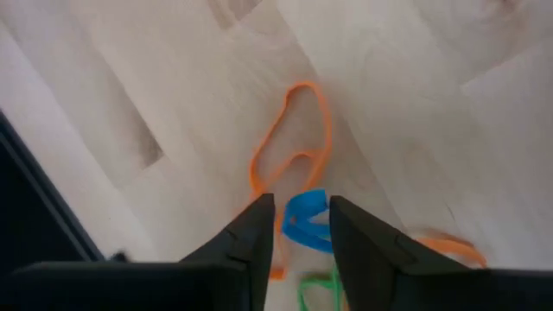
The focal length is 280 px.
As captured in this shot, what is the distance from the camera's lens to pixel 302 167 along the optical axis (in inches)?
5.42

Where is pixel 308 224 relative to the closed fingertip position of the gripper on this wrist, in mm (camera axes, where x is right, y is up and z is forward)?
(4, -13, 22)

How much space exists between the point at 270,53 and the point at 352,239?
90 millimetres

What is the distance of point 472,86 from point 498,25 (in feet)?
0.076

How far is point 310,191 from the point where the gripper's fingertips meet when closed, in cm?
2.6

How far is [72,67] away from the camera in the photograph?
0.161 meters

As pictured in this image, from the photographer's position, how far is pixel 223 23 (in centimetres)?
13.2

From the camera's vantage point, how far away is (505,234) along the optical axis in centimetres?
12.0

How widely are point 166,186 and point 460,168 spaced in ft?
0.491

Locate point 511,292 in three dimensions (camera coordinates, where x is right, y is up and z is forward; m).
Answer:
(0.030, -0.017, 0.036)

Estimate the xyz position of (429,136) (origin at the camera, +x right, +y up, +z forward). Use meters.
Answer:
(0.065, 0.009, 0.120)

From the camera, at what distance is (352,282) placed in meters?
0.081

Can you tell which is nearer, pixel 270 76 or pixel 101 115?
pixel 270 76

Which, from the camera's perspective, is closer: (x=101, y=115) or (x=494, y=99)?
(x=494, y=99)

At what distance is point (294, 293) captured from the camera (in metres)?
0.156

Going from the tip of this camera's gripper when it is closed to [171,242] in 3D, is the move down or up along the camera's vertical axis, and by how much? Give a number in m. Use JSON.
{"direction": "down", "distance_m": 0.034}

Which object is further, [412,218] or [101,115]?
[101,115]

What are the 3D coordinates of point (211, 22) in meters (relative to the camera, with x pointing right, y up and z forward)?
(-0.032, 0.064, 0.133)

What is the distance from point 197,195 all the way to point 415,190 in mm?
112

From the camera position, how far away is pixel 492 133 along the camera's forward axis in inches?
4.45

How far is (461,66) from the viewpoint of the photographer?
111 mm

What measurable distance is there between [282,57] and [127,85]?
89 mm

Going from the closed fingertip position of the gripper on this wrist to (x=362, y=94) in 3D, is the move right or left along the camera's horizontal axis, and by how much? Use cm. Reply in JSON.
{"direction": "right", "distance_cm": 2.7}

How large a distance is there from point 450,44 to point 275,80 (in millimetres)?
74

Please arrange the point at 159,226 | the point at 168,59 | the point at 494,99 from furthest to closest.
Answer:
the point at 159,226 > the point at 168,59 > the point at 494,99

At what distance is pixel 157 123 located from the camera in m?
0.154

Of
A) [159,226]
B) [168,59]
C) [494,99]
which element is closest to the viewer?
[494,99]
